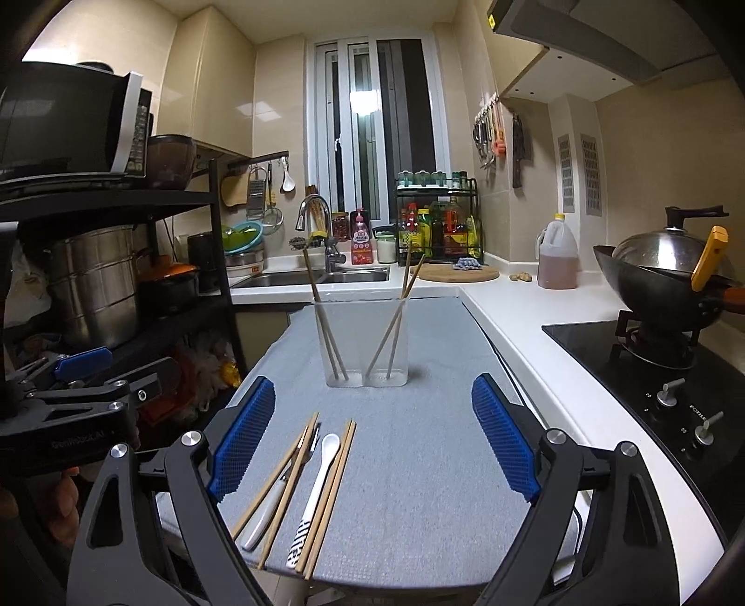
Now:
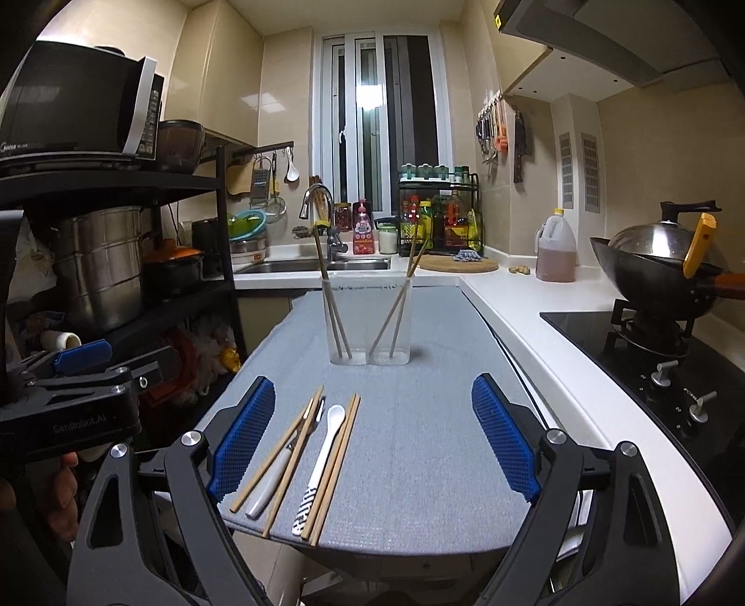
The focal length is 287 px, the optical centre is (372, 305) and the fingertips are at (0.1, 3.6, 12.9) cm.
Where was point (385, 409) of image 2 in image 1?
[381, 436]
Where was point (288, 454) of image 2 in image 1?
[282, 485]
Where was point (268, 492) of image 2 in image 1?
[263, 524]
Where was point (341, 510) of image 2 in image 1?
[334, 543]
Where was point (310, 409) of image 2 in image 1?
[305, 438]
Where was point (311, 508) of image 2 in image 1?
[305, 542]
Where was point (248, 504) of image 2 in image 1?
[244, 535]
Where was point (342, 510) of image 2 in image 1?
[335, 543]
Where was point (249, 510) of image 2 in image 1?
[244, 543]
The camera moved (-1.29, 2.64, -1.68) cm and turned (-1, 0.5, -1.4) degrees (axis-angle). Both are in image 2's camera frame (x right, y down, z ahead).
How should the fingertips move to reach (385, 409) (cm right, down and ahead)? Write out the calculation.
Same point in image 1: (381, 436)
Lens distortion: too large to triangulate
Estimated depth ~ 37.1 cm
Right of the camera ~ 1.7 cm
Down from the camera ~ 14.2 cm
Offset = (right, down, depth) - fingertips = (1.7, 14.2, 37.1) - (0.1, 3.6, 12.9) = (1.6, 10.6, 24.2) cm
Would the fingertips close on that exact spot? no
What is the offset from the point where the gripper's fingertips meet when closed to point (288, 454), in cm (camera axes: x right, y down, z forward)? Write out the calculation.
Same point in image 1: (282, 485)
Lens distortion: too large to triangulate
Estimated depth ~ 27.8 cm
Right of the camera ~ -9.4 cm
Down from the camera ~ 16.5 cm
Offset = (right, down, depth) - fingertips = (-9.4, 16.5, 27.8) - (0.1, 3.6, 12.9) = (-9.5, 12.9, 14.9) cm
Would the fingertips close on that exact spot? no
